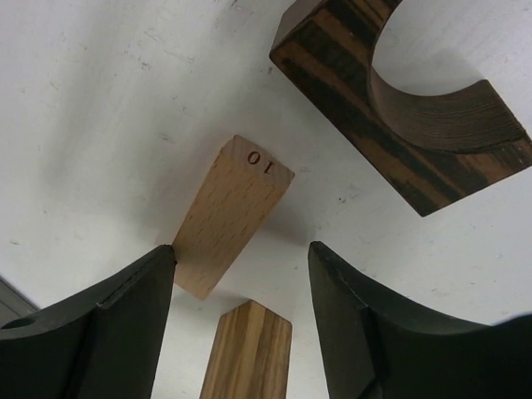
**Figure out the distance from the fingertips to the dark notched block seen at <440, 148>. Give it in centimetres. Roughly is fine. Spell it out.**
Nine centimetres

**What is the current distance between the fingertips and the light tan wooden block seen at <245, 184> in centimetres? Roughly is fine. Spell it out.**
Four centimetres

